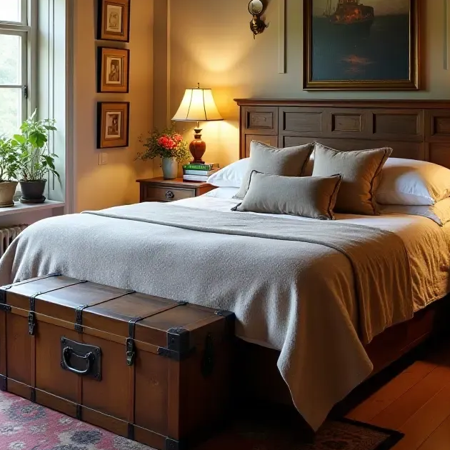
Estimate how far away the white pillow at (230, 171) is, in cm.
496.5
